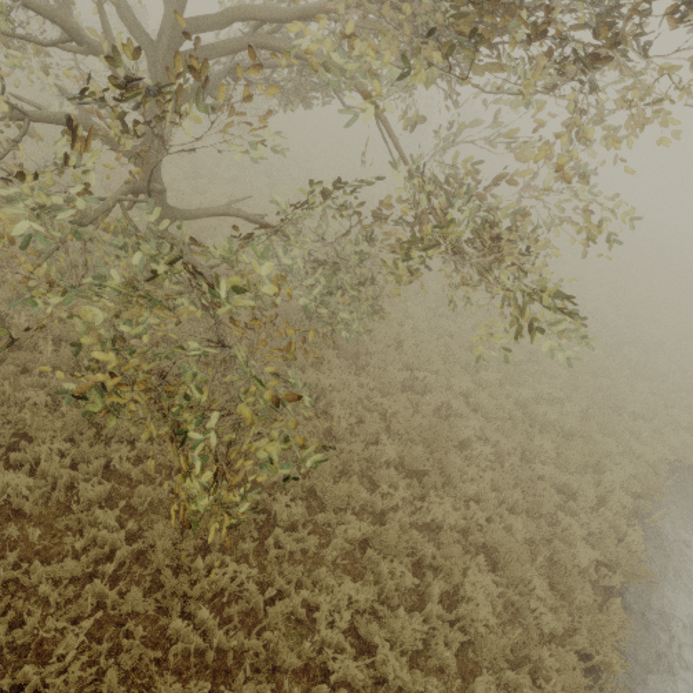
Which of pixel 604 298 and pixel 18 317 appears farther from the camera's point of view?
pixel 604 298

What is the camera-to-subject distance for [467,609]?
270 inches

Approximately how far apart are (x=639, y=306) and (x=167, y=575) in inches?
851

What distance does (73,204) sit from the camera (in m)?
3.76

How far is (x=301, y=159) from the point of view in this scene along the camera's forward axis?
19992mm

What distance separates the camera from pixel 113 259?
158 inches

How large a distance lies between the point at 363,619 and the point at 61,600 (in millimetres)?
3778

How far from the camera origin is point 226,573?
6225 millimetres

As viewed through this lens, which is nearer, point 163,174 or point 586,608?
point 586,608

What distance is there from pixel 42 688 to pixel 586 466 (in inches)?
425

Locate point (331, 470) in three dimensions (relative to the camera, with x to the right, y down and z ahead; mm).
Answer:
(-276, 2105, 7650)

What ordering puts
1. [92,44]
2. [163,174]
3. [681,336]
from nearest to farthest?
[92,44]
[163,174]
[681,336]

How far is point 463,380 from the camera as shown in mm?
11108

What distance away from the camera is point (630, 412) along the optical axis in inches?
528

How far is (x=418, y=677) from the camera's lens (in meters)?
6.01

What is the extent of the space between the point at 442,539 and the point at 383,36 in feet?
23.7

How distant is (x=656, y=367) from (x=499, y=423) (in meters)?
8.41

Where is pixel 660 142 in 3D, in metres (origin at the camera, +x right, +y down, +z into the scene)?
(2.31, -1.51, 3.28)

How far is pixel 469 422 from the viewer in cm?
986

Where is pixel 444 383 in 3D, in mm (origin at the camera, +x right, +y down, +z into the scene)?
(2357, 880, 10886)

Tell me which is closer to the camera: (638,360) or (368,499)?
(368,499)

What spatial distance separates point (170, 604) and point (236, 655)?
1.03m

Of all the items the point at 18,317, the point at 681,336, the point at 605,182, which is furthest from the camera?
the point at 605,182
